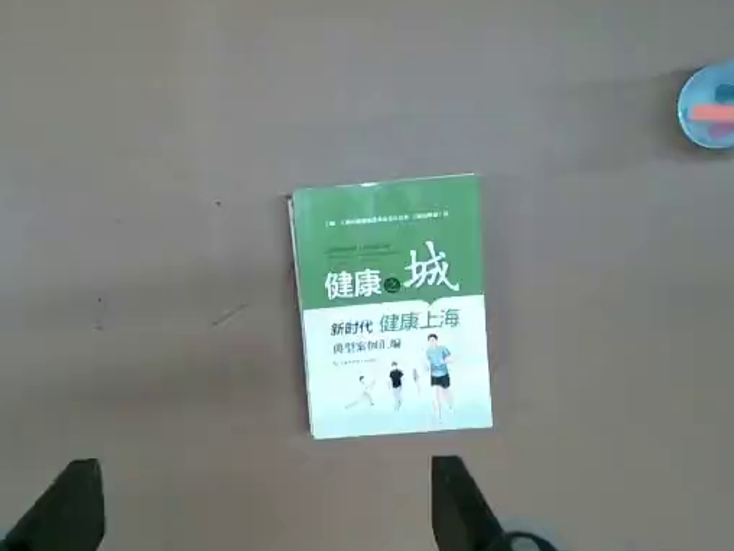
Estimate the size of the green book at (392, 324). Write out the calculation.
True size ≈ 24.0 cm
Edge pixels: (383, 182), (399, 433)
Size in the image = √((399 − 383)² + (433 − 182)²) = 252 px
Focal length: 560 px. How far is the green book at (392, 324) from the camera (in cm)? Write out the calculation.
Depth = focal length × true size / size in the image = 560 × 24.0 / 252 = 53.3 cm
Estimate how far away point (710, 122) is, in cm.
53.8
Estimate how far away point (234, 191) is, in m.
0.56
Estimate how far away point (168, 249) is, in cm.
56.4
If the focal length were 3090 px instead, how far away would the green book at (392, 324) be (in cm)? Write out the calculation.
Depth = focal length × true size / size in the image = 3090 × 24.0 / 252 = 294.3 cm
